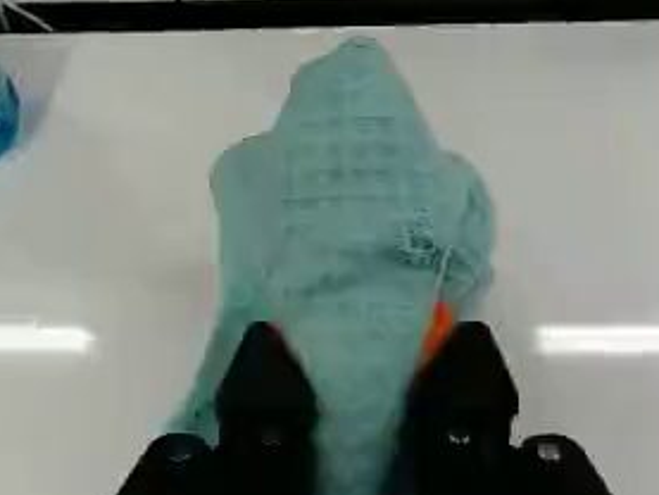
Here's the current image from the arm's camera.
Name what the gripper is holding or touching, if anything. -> A teal cloth
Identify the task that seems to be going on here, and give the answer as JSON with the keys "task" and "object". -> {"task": "manipulating a cloth on a table, perhaps to fold or move it", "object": "teal cloth"}
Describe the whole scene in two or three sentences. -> A rumpled teal cloth lies on a glossy white surface, with the two black fingers of a gripper reaching in from the bottom. There is a bit of orange beside the right finger, and part of a blue object shows at the left edge. Bright light reflections appear on the surface to the left and right.
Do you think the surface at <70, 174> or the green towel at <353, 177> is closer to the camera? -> The green towel at <353, 177>.
